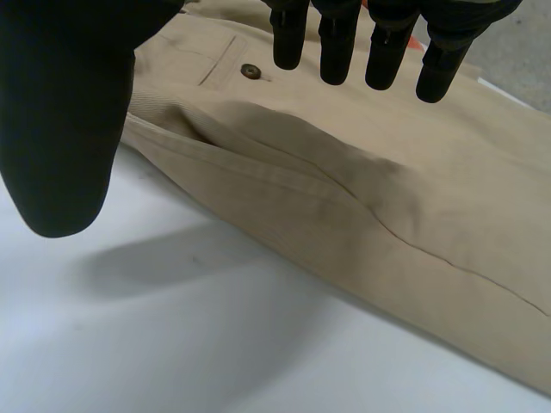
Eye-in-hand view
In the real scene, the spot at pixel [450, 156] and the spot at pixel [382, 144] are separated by 0.055 m, point to point.
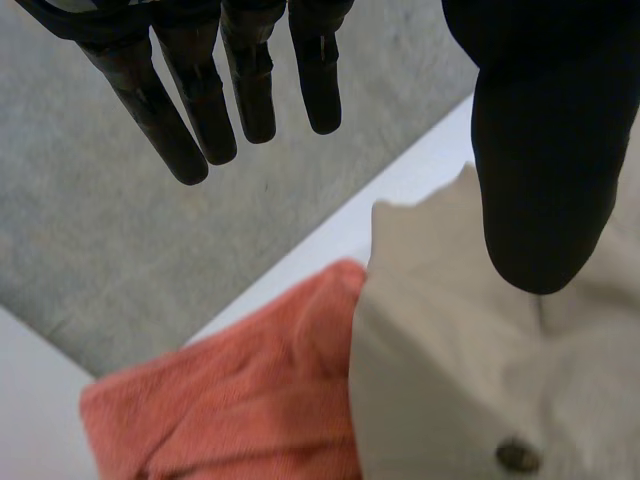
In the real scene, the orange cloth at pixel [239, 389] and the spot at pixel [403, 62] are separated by 0.566 m, point to point.
